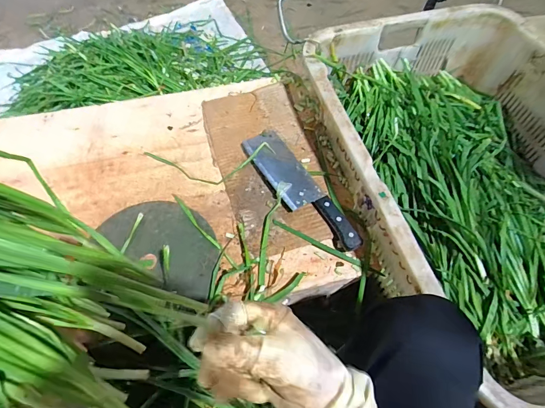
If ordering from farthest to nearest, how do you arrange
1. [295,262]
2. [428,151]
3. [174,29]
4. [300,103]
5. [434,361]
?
1. [174,29]
2. [300,103]
3. [428,151]
4. [295,262]
5. [434,361]

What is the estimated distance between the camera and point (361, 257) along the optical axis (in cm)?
52.8

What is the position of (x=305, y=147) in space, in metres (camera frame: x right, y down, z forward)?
(0.061, -0.103, 0.624)

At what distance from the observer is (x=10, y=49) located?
1.089 meters

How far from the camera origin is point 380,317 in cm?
37.5

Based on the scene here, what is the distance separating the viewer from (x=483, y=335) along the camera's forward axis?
511mm

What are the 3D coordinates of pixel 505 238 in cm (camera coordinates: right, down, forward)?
(39.9, 5.9, 58.8)

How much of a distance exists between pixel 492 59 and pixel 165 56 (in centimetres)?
79.3

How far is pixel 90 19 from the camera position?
1157 millimetres

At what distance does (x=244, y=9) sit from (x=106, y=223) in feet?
3.252

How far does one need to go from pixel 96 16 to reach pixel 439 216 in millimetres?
1252

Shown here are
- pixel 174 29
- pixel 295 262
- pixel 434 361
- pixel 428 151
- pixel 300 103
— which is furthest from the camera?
pixel 174 29

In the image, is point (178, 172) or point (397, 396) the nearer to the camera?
point (397, 396)

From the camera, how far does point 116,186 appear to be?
0.586 meters

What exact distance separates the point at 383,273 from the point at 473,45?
0.557 meters

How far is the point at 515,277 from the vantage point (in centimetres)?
57.2

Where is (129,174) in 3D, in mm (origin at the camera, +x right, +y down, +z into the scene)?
(-250, -51, 600)

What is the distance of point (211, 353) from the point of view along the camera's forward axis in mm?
250

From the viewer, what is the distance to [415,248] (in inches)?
17.10

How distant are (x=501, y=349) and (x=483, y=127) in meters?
0.410

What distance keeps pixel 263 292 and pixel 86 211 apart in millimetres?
321

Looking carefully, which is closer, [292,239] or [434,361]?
[434,361]

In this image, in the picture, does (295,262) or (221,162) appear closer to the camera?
(295,262)
